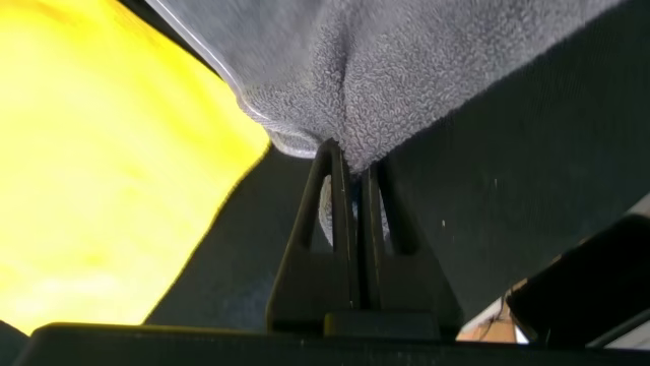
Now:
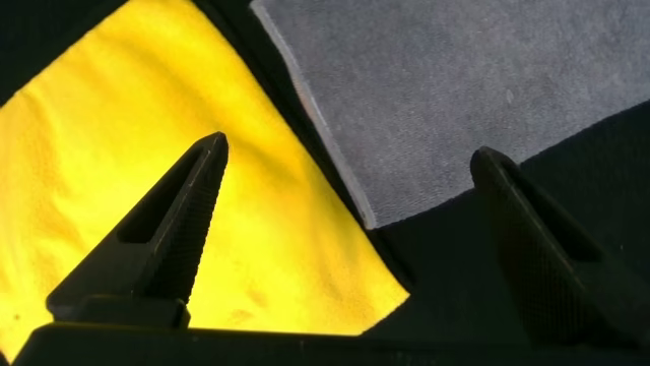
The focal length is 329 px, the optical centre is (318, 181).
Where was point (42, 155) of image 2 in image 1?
out of view
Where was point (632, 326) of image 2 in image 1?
on the gripper
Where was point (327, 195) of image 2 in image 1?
[146, 36]
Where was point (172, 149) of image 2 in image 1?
out of view
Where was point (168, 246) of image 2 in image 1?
on the gripper
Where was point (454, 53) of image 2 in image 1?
out of view
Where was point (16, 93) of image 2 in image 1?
out of view
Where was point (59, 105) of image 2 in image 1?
out of view
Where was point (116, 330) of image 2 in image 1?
on the gripper
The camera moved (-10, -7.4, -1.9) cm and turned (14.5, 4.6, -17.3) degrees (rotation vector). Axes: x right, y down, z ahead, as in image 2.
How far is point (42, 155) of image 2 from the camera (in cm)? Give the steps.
Same point in image 1: out of view, so can't triangulate
Estimated depth ≈ 22.2 cm
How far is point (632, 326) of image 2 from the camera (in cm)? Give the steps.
Same point in image 1: it moves with the camera, so can't triangulate
Estimated depth ≈ 6.2 cm
